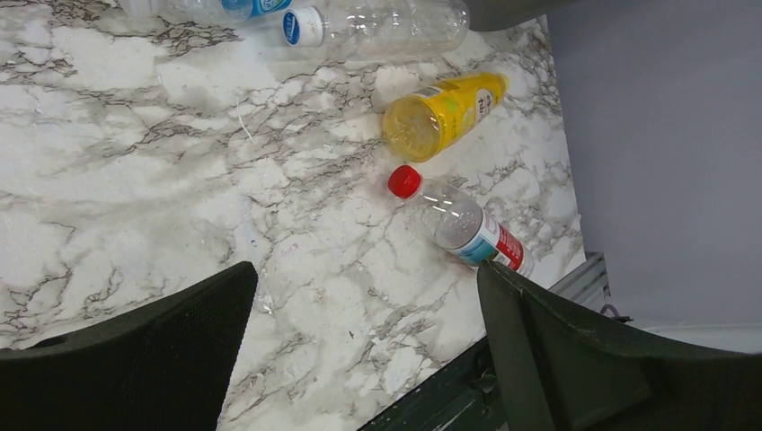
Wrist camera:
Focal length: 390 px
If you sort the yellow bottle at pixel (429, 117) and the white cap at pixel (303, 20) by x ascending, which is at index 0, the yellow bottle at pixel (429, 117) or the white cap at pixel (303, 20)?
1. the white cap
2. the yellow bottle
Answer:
1
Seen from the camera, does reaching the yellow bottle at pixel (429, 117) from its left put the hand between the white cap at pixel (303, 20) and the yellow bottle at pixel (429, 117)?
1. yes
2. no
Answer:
1
